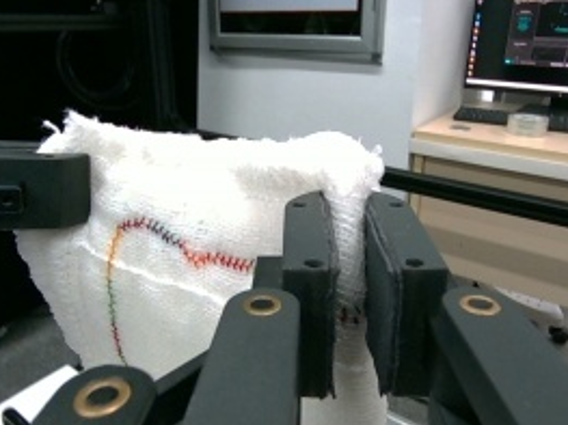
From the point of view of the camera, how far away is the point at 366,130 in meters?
1.35

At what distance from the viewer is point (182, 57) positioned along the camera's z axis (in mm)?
1391

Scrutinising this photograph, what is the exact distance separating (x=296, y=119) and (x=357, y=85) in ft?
0.80

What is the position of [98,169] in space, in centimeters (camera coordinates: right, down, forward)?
(-6.2, -1.5, 16.0)

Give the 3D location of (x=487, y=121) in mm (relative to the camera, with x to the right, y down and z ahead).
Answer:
(602, -269, 1356)

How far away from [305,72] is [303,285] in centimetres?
141.1

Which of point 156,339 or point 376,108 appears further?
point 376,108

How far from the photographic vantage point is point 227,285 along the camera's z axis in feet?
0.43

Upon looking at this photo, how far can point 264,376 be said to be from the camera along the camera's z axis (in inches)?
2.16

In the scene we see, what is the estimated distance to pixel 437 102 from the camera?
1.39m

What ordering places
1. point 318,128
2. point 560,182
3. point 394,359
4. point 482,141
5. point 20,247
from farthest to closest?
point 318,128 → point 482,141 → point 560,182 → point 20,247 → point 394,359

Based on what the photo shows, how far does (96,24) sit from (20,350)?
107.8 centimetres

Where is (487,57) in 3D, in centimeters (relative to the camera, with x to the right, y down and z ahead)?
(66.2, -50.7, 148.3)

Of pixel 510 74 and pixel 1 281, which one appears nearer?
pixel 510 74

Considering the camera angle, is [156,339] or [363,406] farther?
[156,339]

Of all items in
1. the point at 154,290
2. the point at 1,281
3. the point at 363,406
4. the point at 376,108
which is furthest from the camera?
the point at 1,281

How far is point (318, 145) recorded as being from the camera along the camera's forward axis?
0.402 feet

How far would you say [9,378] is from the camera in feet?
4.84

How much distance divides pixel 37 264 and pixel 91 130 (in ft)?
0.17

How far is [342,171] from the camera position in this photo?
0.11m

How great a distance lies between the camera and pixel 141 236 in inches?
5.97

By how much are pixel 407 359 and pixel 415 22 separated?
1.26 metres

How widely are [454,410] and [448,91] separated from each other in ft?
5.01
